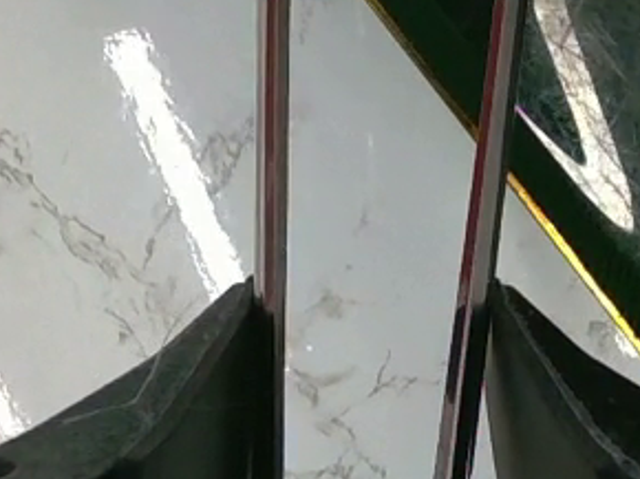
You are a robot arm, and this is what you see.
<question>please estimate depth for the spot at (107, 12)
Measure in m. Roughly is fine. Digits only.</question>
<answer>0.23</answer>
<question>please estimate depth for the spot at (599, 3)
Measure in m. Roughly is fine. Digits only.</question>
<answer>0.21</answer>
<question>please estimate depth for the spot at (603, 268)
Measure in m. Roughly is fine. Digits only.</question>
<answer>0.22</answer>
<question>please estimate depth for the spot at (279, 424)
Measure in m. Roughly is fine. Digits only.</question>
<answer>0.14</answer>
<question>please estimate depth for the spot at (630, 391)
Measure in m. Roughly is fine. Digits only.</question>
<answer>0.10</answer>
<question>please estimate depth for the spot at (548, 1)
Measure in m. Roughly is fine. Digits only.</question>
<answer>0.21</answer>
